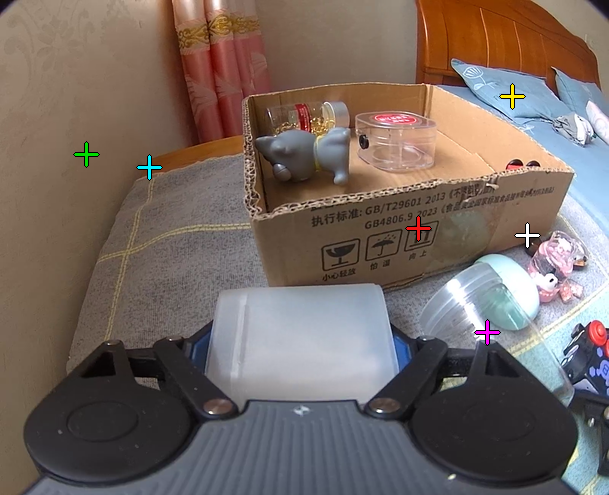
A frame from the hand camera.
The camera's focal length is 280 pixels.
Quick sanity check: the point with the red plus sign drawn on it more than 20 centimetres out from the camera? Nope
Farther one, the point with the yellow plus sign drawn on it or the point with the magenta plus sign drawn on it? The point with the yellow plus sign drawn on it
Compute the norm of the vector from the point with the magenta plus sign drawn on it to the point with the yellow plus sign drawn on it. 121.2 centimetres
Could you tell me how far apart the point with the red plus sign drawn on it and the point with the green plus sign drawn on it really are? 32.6 centimetres
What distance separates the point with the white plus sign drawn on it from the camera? 17.9 centimetres
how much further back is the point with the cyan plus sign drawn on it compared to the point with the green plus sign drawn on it 12.5 centimetres
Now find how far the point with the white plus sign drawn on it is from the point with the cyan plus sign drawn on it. 45.7 centimetres
